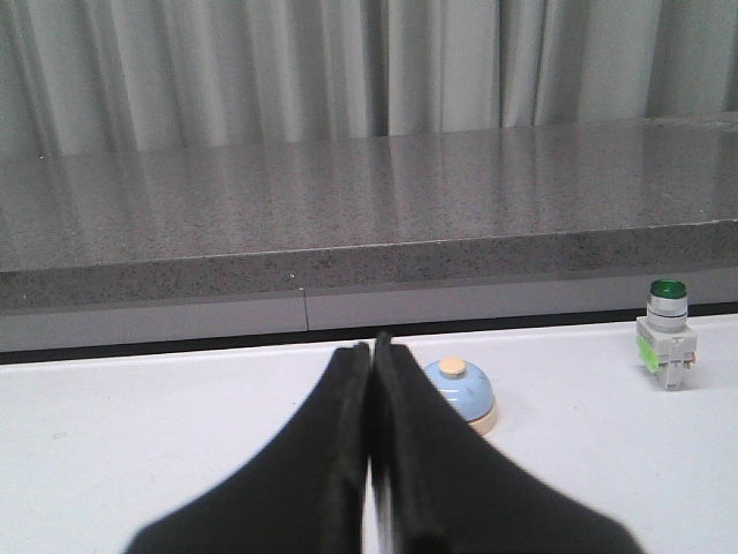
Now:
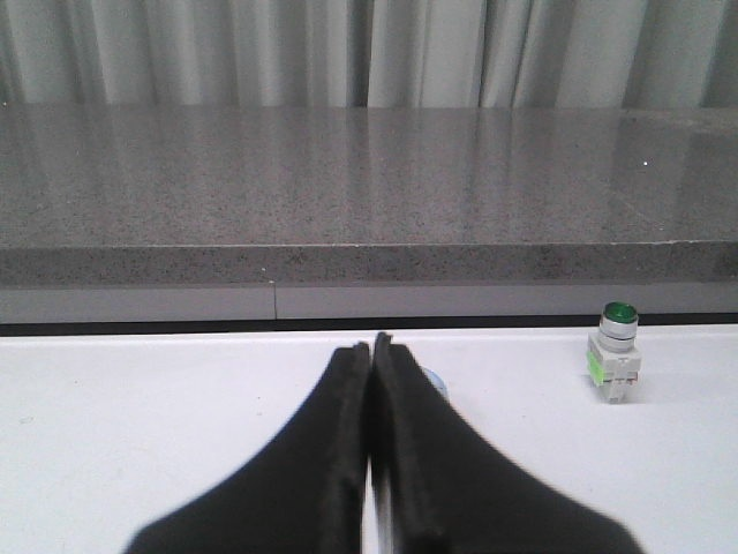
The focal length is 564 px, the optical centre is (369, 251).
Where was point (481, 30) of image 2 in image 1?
[496, 52]
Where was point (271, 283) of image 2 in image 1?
[301, 290]
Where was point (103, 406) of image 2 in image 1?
[136, 419]
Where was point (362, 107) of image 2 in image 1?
[384, 136]
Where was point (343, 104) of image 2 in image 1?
[364, 135]
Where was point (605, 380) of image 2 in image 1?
[660, 363]
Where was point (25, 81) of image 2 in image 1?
[60, 134]
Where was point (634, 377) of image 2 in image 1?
[691, 359]
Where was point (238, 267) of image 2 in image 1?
[267, 275]
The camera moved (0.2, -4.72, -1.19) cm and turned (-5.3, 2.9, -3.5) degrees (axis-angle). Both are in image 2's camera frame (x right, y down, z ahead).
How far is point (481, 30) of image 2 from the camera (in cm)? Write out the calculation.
In image 1: (496, 52)
Lens distortion: small
With the camera's turn undone = (496, 52) rotated by (5.3, -2.9, 3.5) degrees = (484, 1)
Shift in y = 1 - 30 = -29 px
Pixels from centre = 1 - 251 = -250 px
Depth = (focal length * move down - pixels from centre * move ahead) / shift = (564 * (-4.72) - (-250) * (-1.19)) / (-29) = (-2662.08 - 297.5) / (-29) = -2959.58 / (-29) = 102.1 cm
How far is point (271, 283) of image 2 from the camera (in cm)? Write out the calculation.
In image 1: (301, 290)
Lens distortion: small
With the camera's turn undone = (301, 290) rotated by (5.3, -2.9, 3.5) degrees = (271, 233)
Shift in y = 233 - 283 = -50 px
Pixels from centre = 233 - 251 = -18 px
Depth = (focal length * move down - pixels from centre * move ahead) / shift = (564 * (-4.72) - (-18) * (-1.19)) / (-50) = (-2662.08 - 21.42) / (-50) = -2683.5 / (-50) = 53.7 cm
